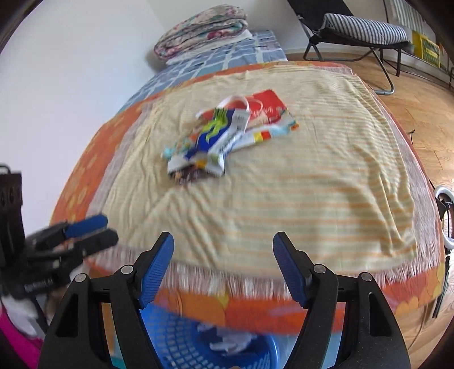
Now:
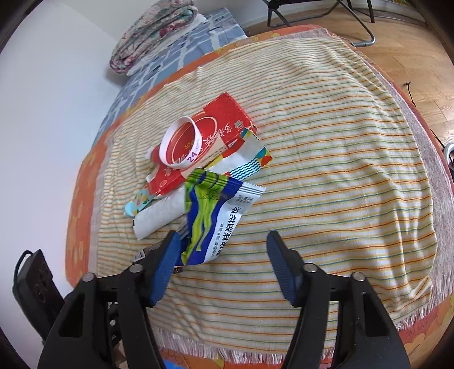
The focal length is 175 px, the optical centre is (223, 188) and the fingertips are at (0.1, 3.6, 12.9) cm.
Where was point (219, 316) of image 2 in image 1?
[240, 236]
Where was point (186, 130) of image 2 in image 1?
[237, 105]
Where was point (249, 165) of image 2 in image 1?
[282, 129]
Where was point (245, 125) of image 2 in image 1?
[283, 109]
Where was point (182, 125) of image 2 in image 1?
[235, 100]
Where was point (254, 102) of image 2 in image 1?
[289, 102]
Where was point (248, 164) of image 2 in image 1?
[281, 129]
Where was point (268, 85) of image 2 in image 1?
[300, 94]
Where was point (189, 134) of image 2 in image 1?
[238, 108]
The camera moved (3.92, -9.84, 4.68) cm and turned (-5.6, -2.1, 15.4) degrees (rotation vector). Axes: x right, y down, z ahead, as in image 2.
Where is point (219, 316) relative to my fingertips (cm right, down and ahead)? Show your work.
Match in image 1: (240, 236)
Lens distortion: too large to triangulate
Depth by eye ≈ 13.8 cm
Right of the camera ≈ -0.4 cm
Down from the camera ≈ 12.4 cm
From the fingertips = (right, down, depth) − fingertips = (-0.4, 12.4, 13.8) − (0.1, 3.6, 12.9) = (-0.5, 8.8, 0.9) cm
Between the fingers? no
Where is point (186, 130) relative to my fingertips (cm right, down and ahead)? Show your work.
Match in image 1: (237, 105)
Lens distortion: too large to triangulate
Depth by eye ≈ 21.3 cm
Right of the camera ≈ -4.7 cm
Down from the camera ≈ -7.4 cm
From the fingertips = (right, down, depth) − fingertips = (-4.7, -7.4, 21.3) − (0.1, 3.6, 12.9) = (-4.8, -11.0, 8.4) cm
Between the fingers? no
